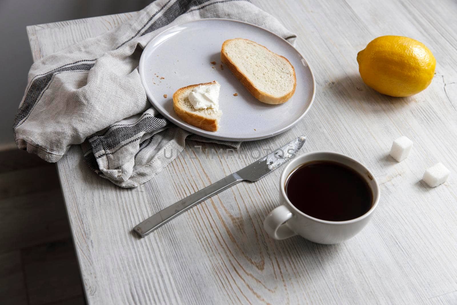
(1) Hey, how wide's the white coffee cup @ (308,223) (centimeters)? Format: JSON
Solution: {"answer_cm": 10.7}
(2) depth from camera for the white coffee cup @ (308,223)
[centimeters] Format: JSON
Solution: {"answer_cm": 52.3}
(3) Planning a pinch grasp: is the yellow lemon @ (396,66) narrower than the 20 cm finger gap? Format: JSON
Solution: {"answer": true}
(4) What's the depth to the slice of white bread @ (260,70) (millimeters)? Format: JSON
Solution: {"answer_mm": 702}
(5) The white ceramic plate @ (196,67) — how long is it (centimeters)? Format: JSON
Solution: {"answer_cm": 20.7}
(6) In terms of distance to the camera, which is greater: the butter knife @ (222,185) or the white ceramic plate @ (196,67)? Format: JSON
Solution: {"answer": "white ceramic plate"}
